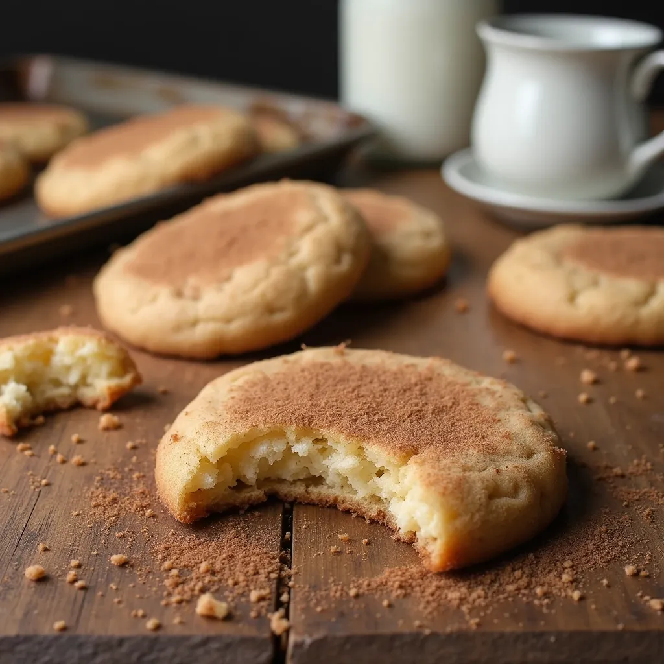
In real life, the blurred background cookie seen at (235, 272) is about 2.9 inches long.
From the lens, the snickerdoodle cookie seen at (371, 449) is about 12.5 inches away.
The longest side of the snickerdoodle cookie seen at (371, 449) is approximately 3.4 inches.
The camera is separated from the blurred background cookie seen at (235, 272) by 15.3 inches.
